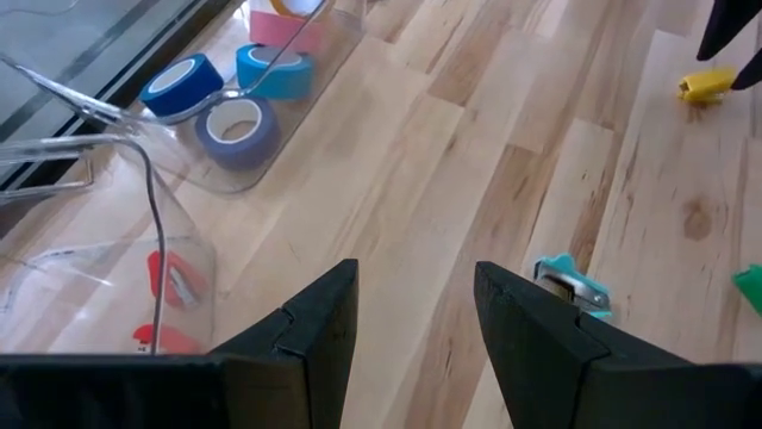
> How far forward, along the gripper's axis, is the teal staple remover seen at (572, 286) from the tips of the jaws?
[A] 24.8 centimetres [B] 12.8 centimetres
B
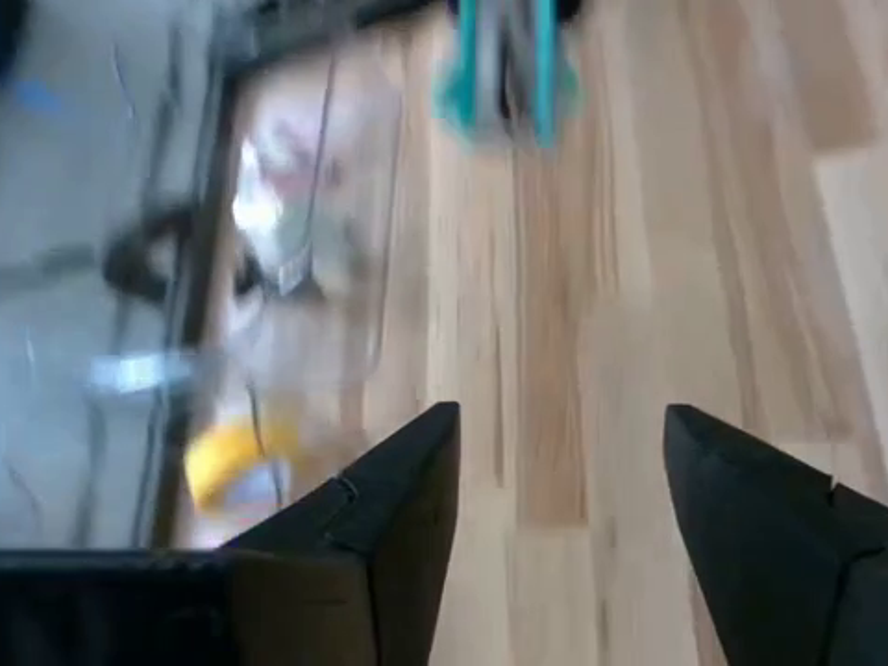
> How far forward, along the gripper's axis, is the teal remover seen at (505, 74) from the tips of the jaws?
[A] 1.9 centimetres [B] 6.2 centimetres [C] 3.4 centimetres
B
